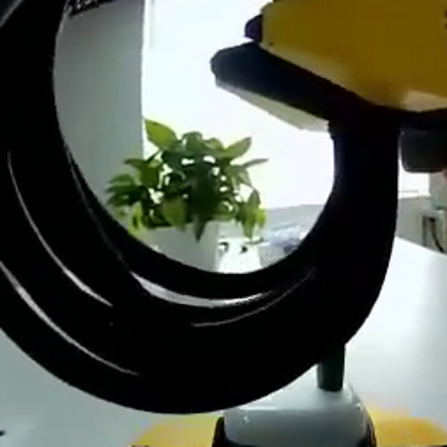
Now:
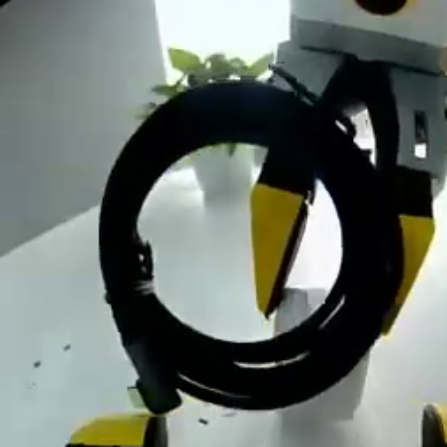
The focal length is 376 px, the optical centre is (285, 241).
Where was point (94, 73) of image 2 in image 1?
[74, 133]
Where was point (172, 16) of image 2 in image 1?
[157, 87]
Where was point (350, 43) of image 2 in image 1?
hidden
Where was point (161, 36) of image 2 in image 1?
[142, 105]
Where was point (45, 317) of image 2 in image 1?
out of view
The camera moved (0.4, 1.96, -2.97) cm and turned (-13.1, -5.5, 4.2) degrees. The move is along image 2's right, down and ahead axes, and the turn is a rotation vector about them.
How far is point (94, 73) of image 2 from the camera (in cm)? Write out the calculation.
In image 1: (74, 133)
Lens distortion: too large to triangulate
Estimated depth ≈ 200.1 cm
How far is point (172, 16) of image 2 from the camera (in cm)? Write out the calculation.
In image 1: (157, 87)
Lens distortion: too large to triangulate
Estimated depth ≈ 198.4 cm
